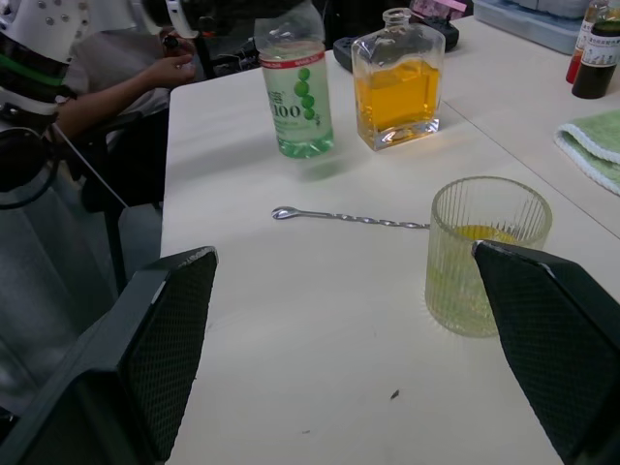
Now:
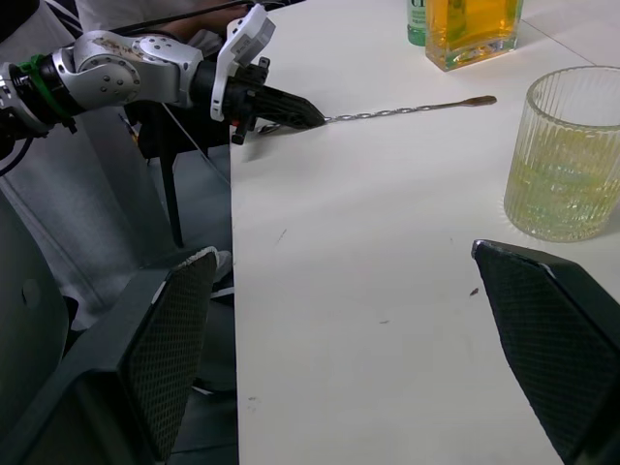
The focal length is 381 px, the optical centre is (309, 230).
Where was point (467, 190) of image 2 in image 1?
[391, 280]
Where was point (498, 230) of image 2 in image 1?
[421, 322]
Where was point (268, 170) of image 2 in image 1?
hidden
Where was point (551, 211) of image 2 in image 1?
[464, 308]
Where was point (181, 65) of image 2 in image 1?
moved
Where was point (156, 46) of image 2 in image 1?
moved
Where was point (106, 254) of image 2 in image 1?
[40, 326]
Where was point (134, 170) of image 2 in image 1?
[76, 235]
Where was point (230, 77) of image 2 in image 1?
moved
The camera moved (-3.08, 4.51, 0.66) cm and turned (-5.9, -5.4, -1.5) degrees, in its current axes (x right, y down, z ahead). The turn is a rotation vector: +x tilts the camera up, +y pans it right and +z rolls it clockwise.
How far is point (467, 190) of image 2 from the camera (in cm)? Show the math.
In image 1: (391, 280)
Lens distortion: small
With the camera's turn undone = (391, 280) rotated by (5.9, 5.4, 1.5) degrees = (428, 244)
Parallax in y = 244 - 190 = 54 px
Pixels from centre = 244 - 230 = 14 px
Depth = (focal length × move down - pixels from centre × move ahead) / parallax = (381 × 4.51 - 14 × 0.66) / 54 = (1718.31 - 9.24) / 54 = 1709.07 / 54 = 31.6 cm
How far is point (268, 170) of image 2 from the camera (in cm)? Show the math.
In image 1: hidden, so can't triangulate
Estimated depth ≈ 38.5 cm
